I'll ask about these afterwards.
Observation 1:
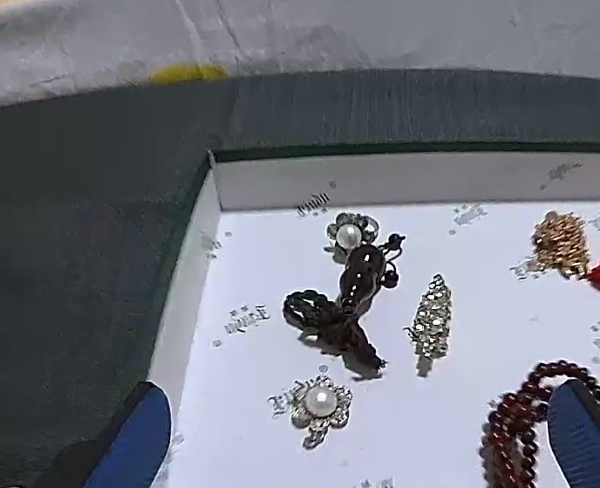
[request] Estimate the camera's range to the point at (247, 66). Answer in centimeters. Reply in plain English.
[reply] The distance between the lens and the point at (247, 66) is 44.7 centimetres.
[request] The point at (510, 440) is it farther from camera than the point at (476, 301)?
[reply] No
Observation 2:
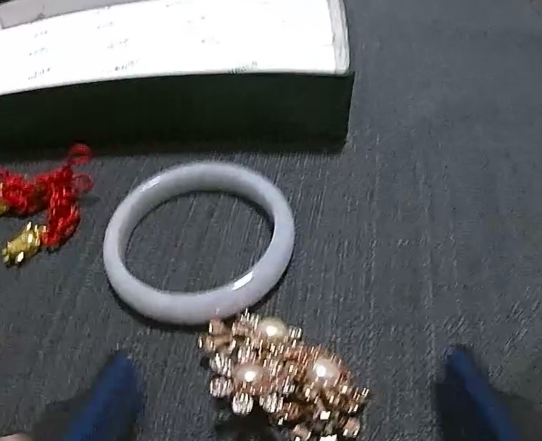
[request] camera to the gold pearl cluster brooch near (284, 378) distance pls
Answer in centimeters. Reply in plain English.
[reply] Along the camera's viewing axis, the gold pearl cluster brooch near (284, 378) is 10.9 centimetres out.
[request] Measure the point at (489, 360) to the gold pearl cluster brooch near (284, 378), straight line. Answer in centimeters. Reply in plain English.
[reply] A straight line from the point at (489, 360) to the gold pearl cluster brooch near (284, 378) would be 6.6 centimetres long.
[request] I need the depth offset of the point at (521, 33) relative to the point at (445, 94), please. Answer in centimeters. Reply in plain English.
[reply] The difference in camera distance, the point at (521, 33) minus the point at (445, 94), is 7.0 centimetres.
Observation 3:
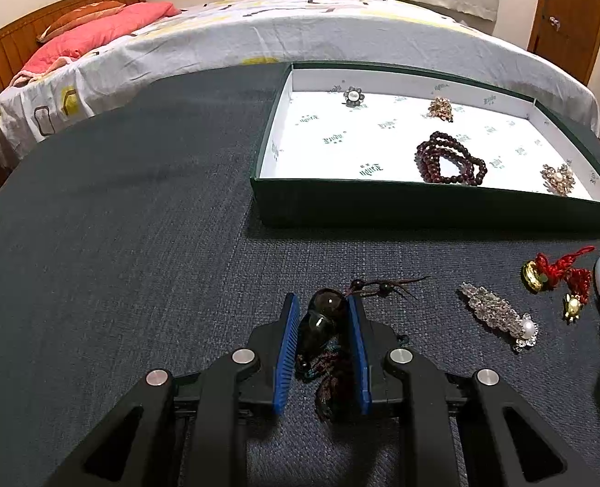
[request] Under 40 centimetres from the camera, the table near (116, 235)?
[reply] Yes
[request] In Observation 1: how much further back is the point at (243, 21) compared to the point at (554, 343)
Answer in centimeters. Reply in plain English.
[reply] Along the optical axis, the point at (243, 21) is offset behind the point at (554, 343) by 24.6 centimetres.
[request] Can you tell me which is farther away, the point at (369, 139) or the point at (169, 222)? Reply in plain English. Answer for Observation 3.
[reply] Ranking the point at (369, 139) and the point at (169, 222) by depth, the farther comes out as the point at (369, 139).
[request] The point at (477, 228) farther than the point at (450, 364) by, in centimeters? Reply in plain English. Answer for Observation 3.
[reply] The distance from the camera to the point at (477, 228) exceeds that to the point at (450, 364) by 4.7 centimetres.
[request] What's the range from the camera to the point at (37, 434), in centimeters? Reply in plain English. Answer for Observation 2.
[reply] The camera is separated from the point at (37, 434) by 7.2 centimetres.
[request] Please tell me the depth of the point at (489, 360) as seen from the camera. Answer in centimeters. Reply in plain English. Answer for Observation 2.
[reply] The photo places the point at (489, 360) at a depth of 11.9 centimetres.
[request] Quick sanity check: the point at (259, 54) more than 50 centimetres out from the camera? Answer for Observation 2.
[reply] No
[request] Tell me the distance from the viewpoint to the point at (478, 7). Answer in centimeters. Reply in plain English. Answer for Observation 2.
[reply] The distance between the lens and the point at (478, 7) is 33.9 centimetres.
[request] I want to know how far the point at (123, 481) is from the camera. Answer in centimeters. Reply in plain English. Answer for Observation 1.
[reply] From where the picture was taken, the point at (123, 481) is about 8.8 centimetres away.
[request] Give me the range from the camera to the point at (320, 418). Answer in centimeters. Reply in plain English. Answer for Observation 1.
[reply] Along the camera's viewing axis, the point at (320, 418) is 17.8 centimetres out.
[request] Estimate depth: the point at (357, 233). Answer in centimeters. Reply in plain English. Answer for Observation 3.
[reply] The z-distance from the camera to the point at (357, 233) is 16.0 centimetres.
